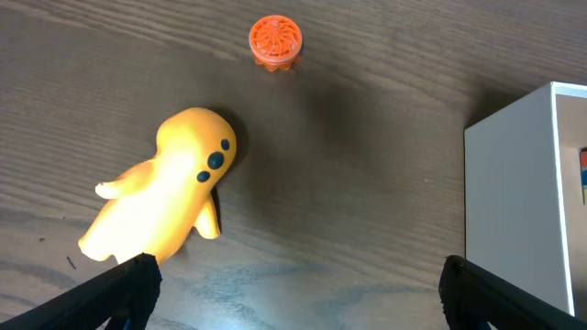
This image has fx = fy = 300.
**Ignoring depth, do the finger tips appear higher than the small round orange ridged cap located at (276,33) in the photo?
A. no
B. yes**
A

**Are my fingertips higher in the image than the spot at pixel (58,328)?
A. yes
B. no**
A

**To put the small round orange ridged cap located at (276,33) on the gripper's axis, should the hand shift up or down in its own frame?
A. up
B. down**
A

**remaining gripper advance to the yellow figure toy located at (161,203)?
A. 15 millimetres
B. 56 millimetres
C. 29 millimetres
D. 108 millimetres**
D

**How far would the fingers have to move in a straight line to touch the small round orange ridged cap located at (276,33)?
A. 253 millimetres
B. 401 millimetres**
A

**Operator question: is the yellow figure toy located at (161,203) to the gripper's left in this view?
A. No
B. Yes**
B

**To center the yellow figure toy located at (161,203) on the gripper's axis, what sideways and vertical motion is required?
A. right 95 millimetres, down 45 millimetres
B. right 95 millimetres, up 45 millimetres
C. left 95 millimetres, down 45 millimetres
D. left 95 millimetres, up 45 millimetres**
C

